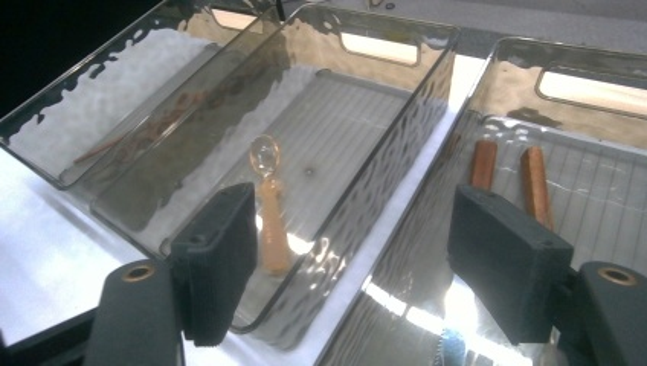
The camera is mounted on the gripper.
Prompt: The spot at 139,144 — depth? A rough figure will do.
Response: 27cm

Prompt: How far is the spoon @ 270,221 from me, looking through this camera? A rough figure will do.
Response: 27cm

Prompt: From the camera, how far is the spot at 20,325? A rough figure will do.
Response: 27cm

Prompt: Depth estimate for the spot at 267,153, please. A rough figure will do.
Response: 31cm

